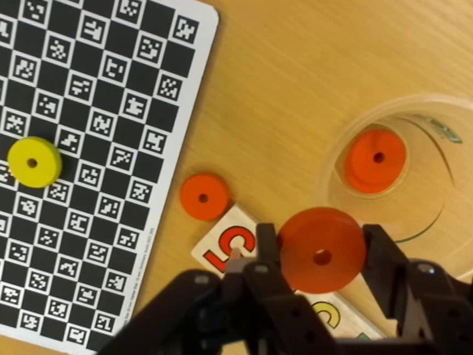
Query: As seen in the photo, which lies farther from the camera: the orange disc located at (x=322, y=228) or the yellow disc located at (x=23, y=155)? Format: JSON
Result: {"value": "yellow disc"}
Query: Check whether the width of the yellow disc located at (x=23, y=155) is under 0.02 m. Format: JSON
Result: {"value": false}
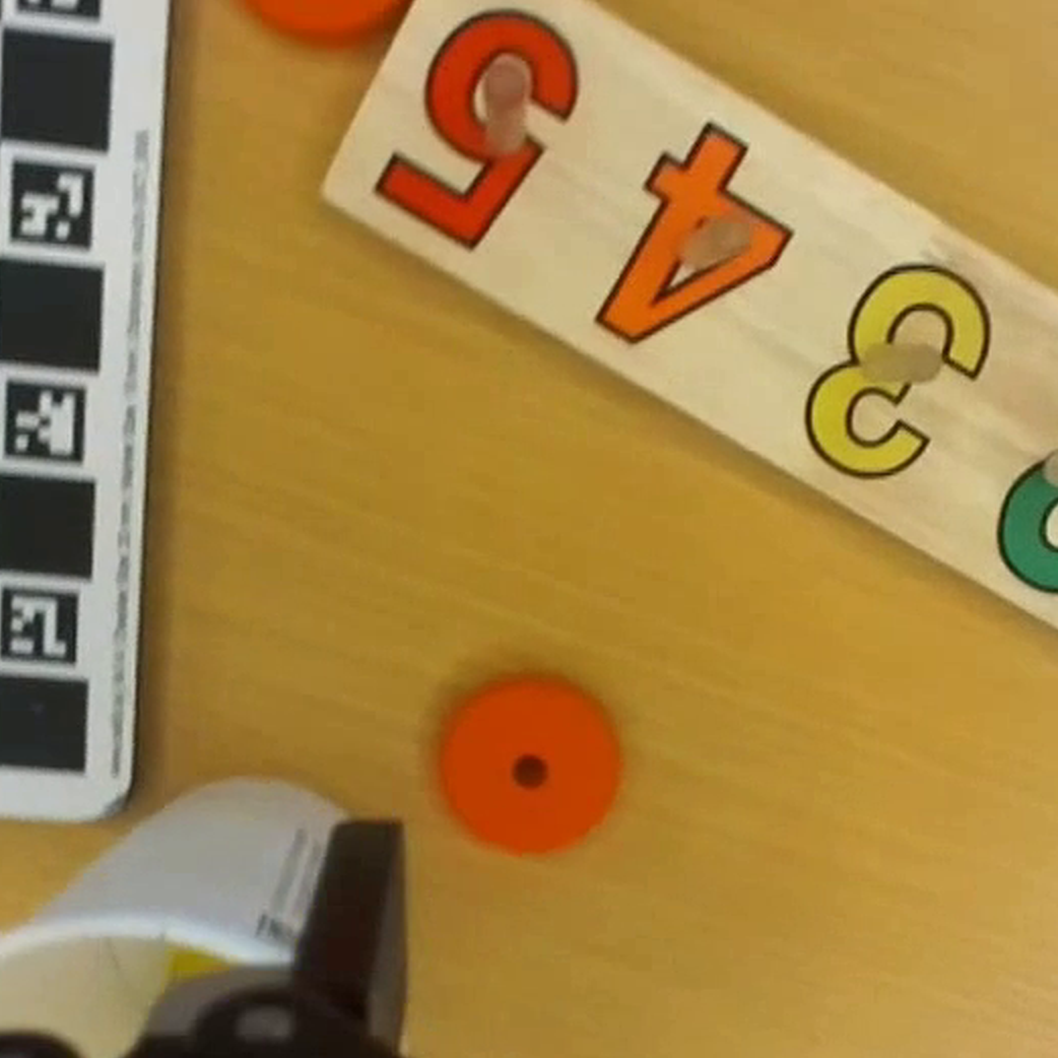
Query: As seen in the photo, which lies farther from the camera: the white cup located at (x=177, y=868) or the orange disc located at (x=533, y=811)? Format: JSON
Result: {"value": "orange disc"}
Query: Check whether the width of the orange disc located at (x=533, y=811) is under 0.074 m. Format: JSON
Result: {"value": true}
